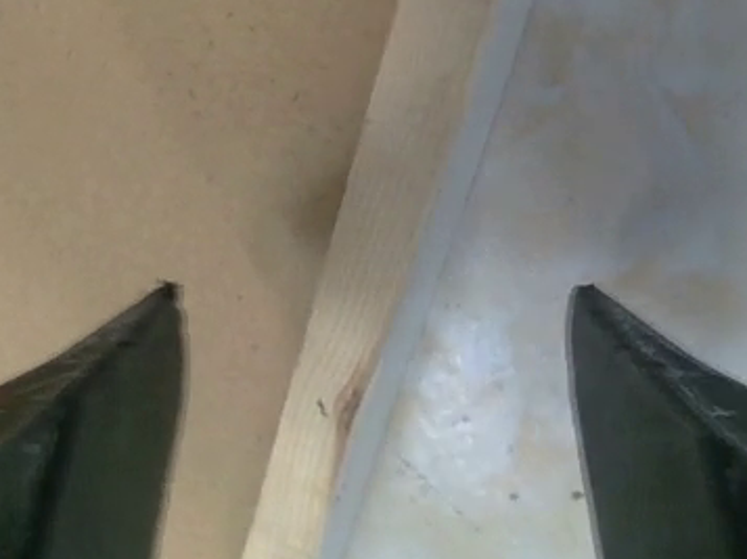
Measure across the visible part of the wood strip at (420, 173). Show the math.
Real size ≈ 2.1 cm
Opposite edges: (356, 155), (469, 188)
Size in the image = √((469 - 356)² + (188 - 155)²) = 118 px
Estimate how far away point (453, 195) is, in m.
0.162
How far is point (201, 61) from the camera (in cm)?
17.3
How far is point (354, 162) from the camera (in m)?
0.166
